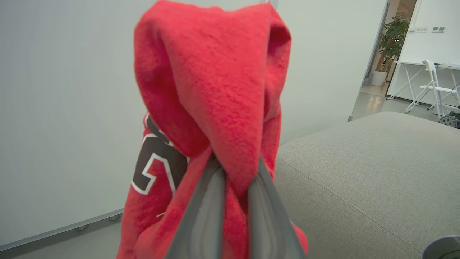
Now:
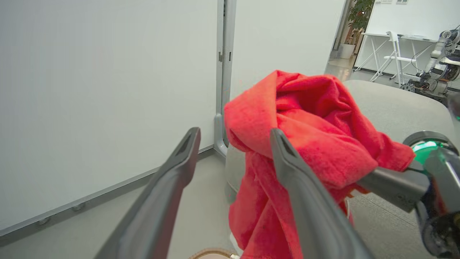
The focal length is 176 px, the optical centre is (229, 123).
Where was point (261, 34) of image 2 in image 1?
[293, 65]
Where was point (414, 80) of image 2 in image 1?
[456, 112]
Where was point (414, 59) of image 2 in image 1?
[454, 89]
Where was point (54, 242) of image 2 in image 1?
[88, 249]
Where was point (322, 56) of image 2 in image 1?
[353, 85]
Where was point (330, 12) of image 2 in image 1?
[362, 44]
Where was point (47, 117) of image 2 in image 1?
[103, 133]
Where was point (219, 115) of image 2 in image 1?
hidden
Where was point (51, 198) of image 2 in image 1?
[92, 206]
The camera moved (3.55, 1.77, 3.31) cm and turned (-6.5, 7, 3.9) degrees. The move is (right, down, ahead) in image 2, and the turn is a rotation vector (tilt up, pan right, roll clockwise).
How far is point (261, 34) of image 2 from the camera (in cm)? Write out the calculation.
In image 1: (293, 65)
Lens distortion: small
Without the rotation = (293, 65) rotated by (6.5, -7, -3.9) degrees = (267, 41)
Disparity in y = 41 - 34 = 7 px, too small to triangulate
Depth by eye ≈ 77.4 cm
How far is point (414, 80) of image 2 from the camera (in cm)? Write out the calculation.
In image 1: (456, 112)
Lens distortion: too large to triangulate
Depth by eye ≈ 202.3 cm
